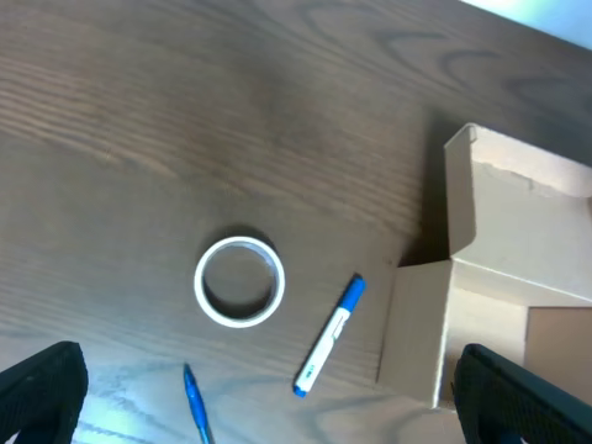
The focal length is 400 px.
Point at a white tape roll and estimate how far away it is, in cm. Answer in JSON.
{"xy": [232, 242], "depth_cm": 41.6}
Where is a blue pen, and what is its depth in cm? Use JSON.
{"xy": [320, 353], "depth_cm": 42.0}
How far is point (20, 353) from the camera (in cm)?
37.1
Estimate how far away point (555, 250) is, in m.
0.417
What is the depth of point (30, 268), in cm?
38.5
